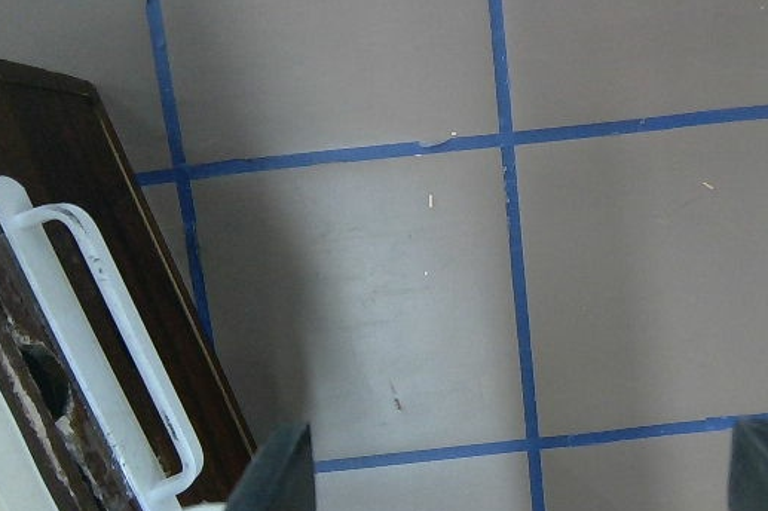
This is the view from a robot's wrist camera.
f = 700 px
length the white handle please
(in mm) Answer: 160 millimeters
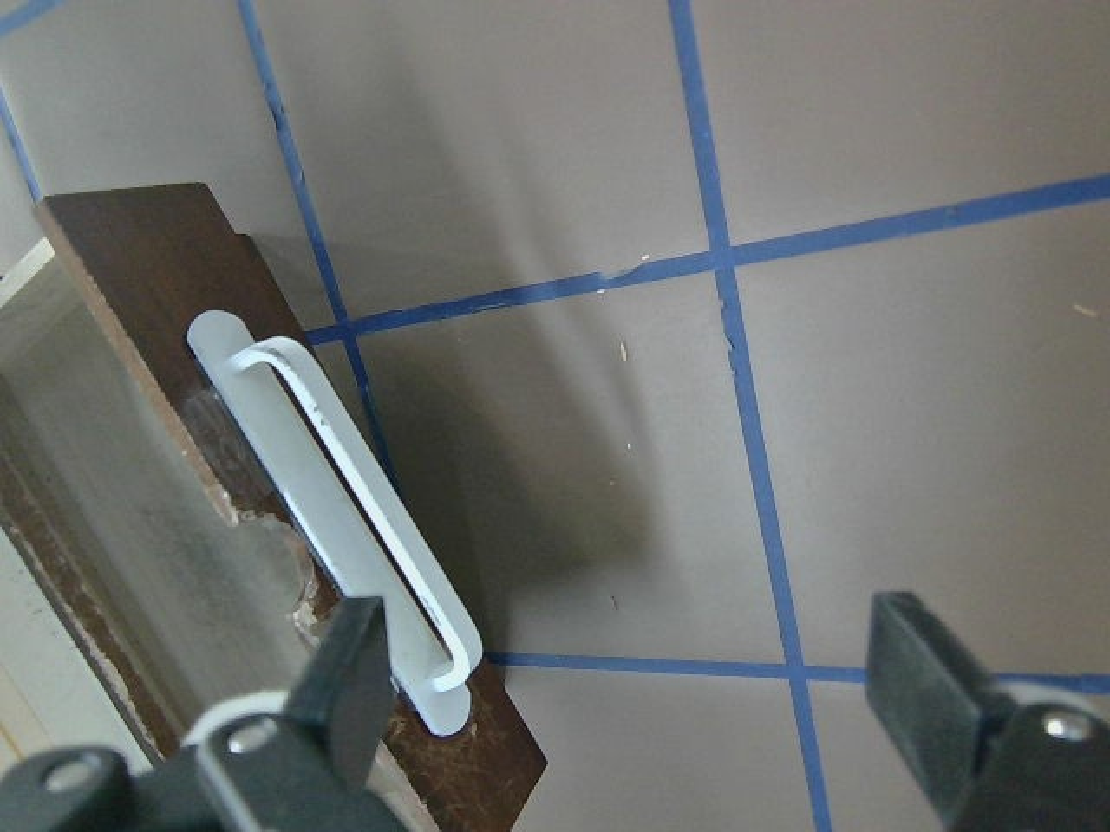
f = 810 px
length the long white bar handle please
(in mm) Answer: 198 millimeters
